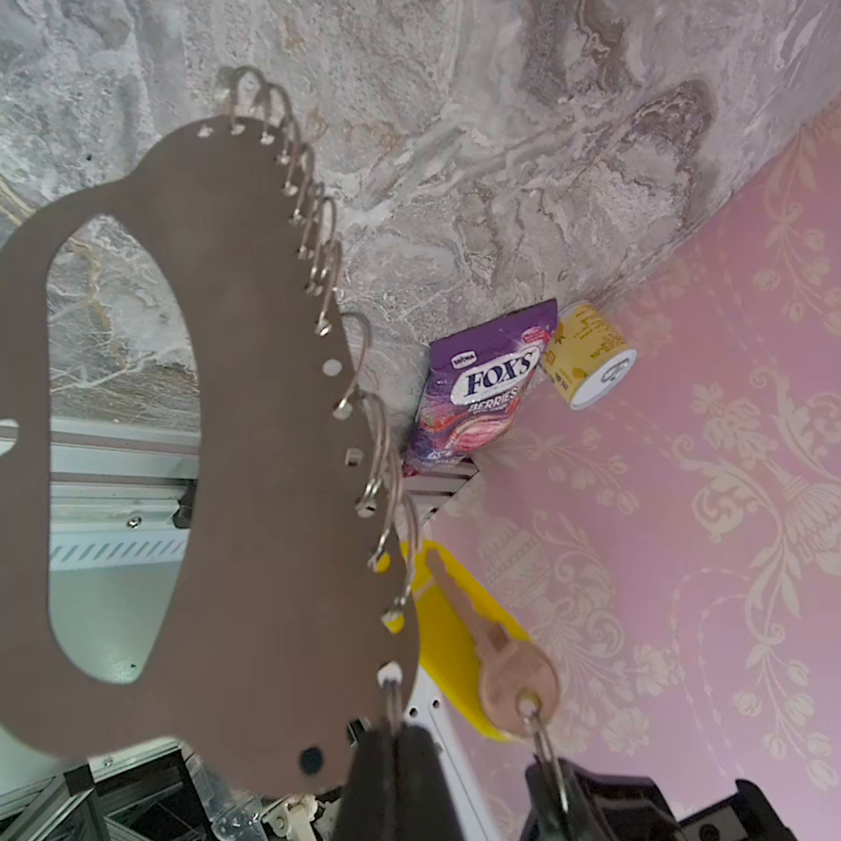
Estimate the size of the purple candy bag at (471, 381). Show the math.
Physical size ≈ 14.9 cm
Edge pixels: (428, 466), (505, 314)
Size in the image = √((505 - 428)² + (466 - 314)²) = 170 px
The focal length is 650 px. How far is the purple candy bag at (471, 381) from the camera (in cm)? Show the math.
Depth = focal length × physical size / size in the image = 650 × 14.9 / 170 = 57.0 cm
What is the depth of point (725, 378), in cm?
66.9
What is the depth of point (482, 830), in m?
0.756
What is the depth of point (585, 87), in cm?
38.0
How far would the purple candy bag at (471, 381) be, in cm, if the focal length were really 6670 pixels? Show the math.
Depth = focal length × physical size / size in the image = 6670 × 14.9 / 170 = 584.6 cm
